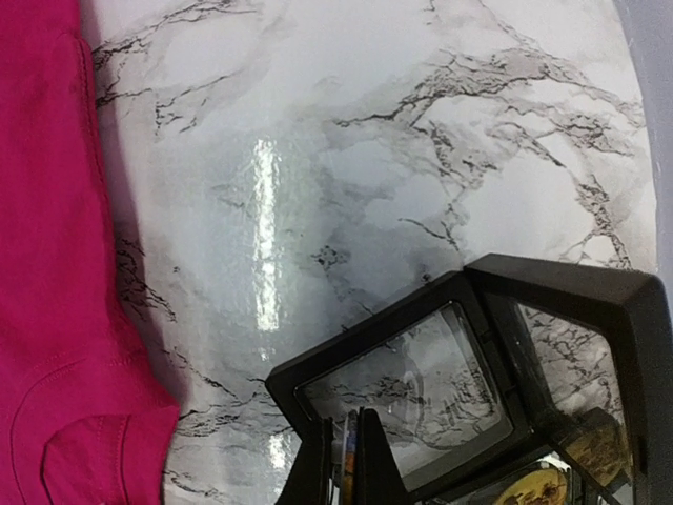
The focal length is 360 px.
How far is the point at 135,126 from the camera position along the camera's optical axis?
10.8 cm

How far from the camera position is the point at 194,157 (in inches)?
4.30

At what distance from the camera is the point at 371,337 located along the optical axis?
0.106 meters

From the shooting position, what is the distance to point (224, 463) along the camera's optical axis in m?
0.113

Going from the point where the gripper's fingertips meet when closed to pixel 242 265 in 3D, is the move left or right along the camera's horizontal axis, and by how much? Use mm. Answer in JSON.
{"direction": "left", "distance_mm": 28}

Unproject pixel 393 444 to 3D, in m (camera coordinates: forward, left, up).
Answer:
(0.113, -0.023, -0.068)

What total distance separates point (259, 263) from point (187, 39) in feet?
0.276

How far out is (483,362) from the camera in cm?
11.2

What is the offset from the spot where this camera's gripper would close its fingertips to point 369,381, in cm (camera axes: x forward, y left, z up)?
(1.9, -1.2, 0.9)

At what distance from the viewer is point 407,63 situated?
110 millimetres

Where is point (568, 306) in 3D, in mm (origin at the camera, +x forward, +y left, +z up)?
(55, -43, -10)

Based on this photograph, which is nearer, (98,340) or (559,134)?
(98,340)

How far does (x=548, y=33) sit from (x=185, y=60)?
0.141 m

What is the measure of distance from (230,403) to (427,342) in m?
0.069

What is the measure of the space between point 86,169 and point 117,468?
0.110m

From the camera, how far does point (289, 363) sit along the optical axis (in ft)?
0.360

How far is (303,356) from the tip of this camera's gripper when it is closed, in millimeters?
26

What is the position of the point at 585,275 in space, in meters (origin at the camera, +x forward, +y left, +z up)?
(0.058, -0.049, -0.005)

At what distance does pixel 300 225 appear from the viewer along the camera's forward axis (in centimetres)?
11.1

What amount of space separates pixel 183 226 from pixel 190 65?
0.184ft

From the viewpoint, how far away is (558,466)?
104 millimetres

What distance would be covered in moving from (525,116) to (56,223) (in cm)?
17.1

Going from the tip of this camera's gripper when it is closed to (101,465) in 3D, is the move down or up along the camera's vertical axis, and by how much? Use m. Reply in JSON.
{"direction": "down", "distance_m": 0.033}

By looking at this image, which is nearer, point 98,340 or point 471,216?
point 98,340
